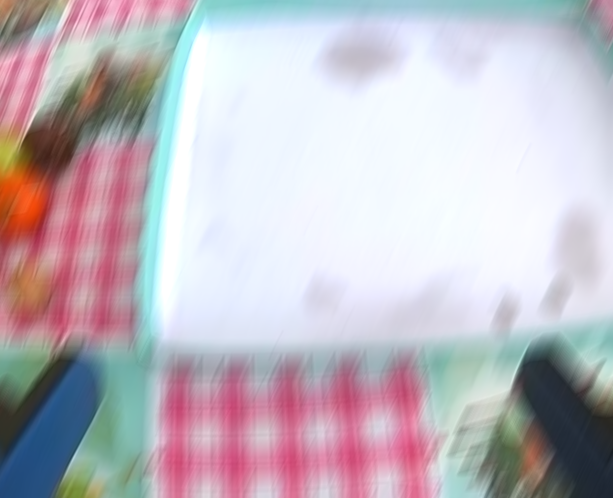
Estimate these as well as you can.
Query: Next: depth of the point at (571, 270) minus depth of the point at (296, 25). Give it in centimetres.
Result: -7.9
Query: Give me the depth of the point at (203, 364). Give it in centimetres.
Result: 21.7
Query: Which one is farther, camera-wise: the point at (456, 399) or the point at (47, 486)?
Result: point at (456, 399)
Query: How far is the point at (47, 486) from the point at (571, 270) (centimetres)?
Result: 24.8
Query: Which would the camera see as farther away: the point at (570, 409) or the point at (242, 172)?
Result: point at (242, 172)
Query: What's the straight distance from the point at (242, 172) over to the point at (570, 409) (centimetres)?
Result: 22.1
